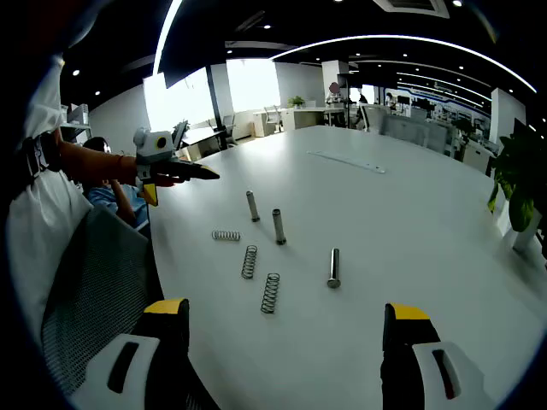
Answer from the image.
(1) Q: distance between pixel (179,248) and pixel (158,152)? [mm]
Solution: Around 189 mm.
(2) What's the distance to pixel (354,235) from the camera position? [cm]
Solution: 27.1 cm.
